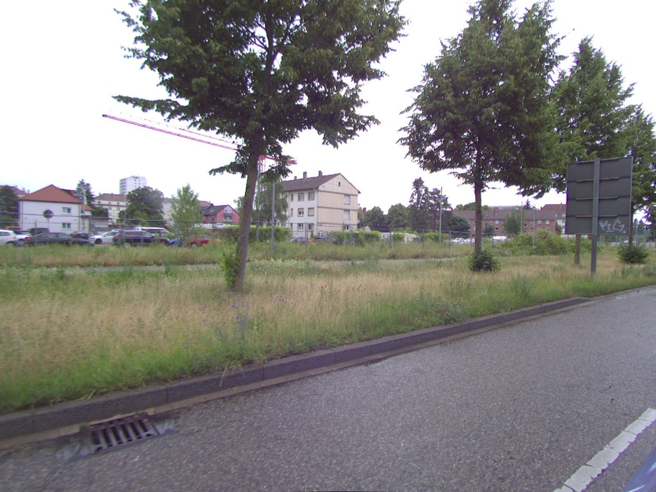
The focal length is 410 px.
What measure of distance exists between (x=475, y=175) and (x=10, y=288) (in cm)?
1420

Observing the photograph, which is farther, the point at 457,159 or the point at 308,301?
the point at 457,159

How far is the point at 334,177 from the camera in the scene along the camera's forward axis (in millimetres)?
74360

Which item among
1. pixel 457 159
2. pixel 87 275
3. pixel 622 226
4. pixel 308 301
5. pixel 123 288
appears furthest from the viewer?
pixel 622 226

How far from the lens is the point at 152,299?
786 cm

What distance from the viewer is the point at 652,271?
16724mm

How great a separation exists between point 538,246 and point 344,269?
105 feet

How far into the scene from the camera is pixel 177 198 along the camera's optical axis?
36.6 metres

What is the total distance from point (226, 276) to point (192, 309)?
6.93 feet

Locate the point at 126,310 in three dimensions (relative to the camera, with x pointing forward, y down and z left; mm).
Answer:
(6603, 984, 3184)

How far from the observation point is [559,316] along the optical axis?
8070mm

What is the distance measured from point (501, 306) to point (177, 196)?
107 feet

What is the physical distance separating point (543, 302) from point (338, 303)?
486cm

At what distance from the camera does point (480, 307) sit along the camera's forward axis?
7731mm

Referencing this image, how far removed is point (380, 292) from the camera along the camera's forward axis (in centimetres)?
861

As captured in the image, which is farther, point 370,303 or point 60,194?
point 60,194

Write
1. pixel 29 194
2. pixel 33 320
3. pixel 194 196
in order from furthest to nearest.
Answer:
pixel 29 194 → pixel 194 196 → pixel 33 320

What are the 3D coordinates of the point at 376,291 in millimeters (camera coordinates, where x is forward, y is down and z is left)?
(7959, 866, -969)

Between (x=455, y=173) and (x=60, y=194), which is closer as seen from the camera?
(x=455, y=173)

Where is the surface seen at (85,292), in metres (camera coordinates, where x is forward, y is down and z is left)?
(8.43, 0.91, 4.87)

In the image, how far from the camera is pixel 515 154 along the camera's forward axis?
1574cm

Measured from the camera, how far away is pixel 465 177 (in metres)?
15.5

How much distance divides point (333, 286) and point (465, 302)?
281cm
